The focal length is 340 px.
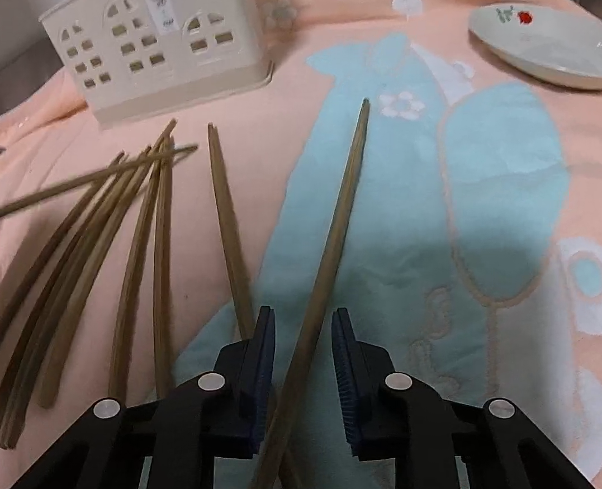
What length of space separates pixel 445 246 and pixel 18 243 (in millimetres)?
313

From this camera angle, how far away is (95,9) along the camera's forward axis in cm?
19.6

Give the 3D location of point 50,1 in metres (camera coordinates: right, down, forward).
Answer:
(-0.332, -0.316, 0.273)

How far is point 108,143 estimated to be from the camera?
27.7cm

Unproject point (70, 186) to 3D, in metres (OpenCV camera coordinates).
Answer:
(-0.197, -0.048, 0.243)

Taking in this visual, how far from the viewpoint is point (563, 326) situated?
0.113 m

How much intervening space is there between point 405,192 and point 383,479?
0.445ft

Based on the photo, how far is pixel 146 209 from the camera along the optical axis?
7.99 inches

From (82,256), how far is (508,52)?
13.69 inches

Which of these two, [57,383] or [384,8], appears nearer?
[57,383]

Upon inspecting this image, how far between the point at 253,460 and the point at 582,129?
10.93 inches

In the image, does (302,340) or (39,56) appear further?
(39,56)

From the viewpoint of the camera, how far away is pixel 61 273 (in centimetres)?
18.2

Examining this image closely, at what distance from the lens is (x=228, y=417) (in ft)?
0.237

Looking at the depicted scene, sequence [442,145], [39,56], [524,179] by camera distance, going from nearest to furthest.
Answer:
[524,179] → [442,145] → [39,56]

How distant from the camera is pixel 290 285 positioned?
15.4 centimetres

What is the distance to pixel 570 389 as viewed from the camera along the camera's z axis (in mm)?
97
